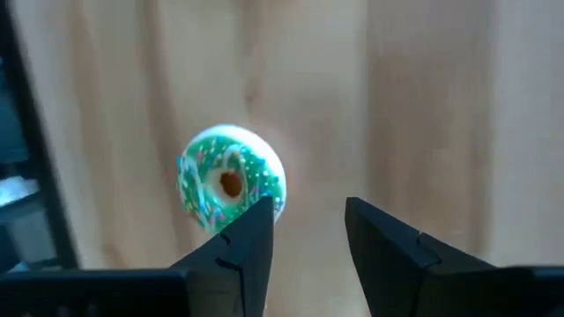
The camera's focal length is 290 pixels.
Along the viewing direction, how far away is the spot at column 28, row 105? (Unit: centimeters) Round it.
17 cm

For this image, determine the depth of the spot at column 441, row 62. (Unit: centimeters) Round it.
10 cm

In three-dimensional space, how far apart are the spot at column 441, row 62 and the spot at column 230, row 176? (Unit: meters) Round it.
0.09 m

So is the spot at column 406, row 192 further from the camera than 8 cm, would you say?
Yep

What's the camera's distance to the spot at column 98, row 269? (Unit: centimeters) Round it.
19 cm

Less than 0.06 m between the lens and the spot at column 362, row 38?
Nope

